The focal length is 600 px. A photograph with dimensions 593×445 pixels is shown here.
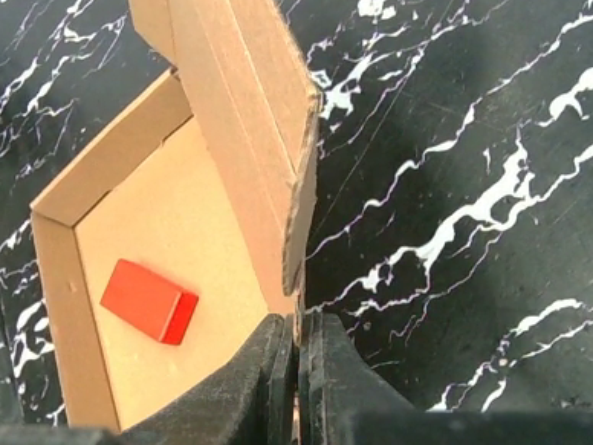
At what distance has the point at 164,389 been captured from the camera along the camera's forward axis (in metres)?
0.32

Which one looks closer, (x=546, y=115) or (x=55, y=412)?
(x=546, y=115)

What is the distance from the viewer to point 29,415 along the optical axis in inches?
14.82

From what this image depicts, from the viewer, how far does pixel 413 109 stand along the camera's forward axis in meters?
0.28

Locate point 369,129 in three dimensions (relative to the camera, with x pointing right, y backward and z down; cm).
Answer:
(3.6, -29.3, -4.5)

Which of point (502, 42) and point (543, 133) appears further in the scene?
point (502, 42)

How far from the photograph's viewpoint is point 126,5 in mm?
439

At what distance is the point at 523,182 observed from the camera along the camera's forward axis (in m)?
0.24

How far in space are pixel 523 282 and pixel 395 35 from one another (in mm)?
140

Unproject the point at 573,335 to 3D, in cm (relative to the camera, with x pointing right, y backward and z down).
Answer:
(10.3, -21.6, 4.2)

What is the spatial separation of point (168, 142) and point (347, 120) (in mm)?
121

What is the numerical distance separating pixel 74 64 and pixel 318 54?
8.63 inches

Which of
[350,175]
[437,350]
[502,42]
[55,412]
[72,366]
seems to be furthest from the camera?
[55,412]

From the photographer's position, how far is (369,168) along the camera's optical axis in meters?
0.29

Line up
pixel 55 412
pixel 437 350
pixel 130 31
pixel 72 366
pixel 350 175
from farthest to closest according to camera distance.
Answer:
1. pixel 130 31
2. pixel 55 412
3. pixel 72 366
4. pixel 350 175
5. pixel 437 350

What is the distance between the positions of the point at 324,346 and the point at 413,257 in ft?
0.51

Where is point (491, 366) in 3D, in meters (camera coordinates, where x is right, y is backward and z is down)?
(0.077, -0.229, 0.056)

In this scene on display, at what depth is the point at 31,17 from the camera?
0.51 meters

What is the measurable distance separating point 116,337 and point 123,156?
0.352 feet

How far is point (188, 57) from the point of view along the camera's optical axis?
0.912 feet

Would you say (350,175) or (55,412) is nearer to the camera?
(350,175)

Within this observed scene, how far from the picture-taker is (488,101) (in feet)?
0.86

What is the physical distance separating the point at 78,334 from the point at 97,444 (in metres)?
0.34
